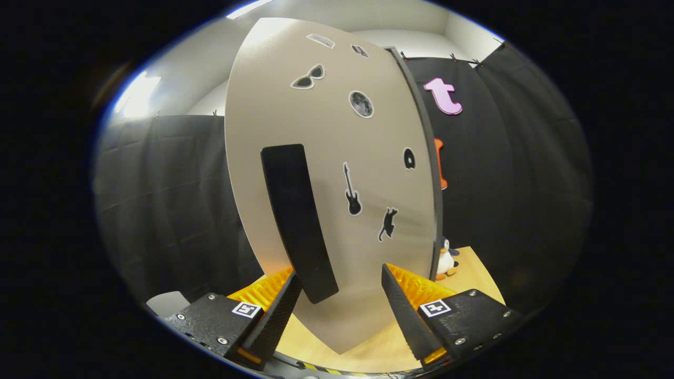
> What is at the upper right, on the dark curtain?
It is a pink letter "t".
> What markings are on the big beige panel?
It has several stickers, including sunglasses, a guitar, a cat and a moon-like disc.
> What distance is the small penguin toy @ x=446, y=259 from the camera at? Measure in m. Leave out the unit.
0.564
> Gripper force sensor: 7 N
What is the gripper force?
The gripper force reads 7 N.
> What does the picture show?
A two-fingered gripper faces a large beige panel with a long black bar and stickers on it, above a wooden surface with dark curtains behind.
